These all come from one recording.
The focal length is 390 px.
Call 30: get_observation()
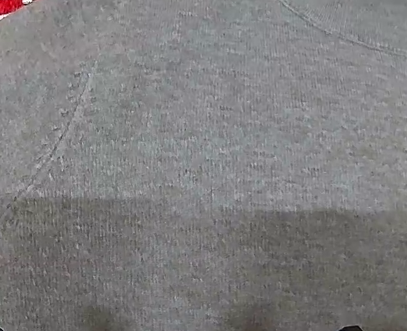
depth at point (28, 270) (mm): 153
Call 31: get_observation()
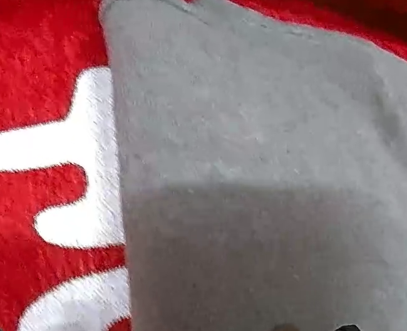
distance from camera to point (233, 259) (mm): 139
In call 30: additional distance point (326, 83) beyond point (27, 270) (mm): 24
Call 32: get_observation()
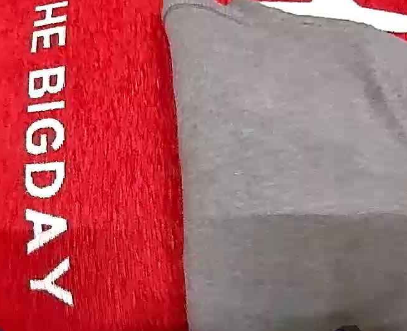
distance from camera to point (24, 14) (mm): 334
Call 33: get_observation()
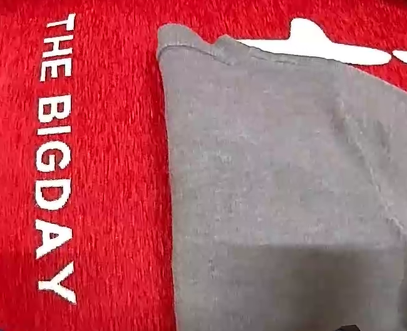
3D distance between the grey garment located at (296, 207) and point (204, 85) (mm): 118
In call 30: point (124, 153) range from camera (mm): 164
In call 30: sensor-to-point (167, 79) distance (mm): 174
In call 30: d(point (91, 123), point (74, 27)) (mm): 59
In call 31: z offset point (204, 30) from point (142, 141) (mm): 39
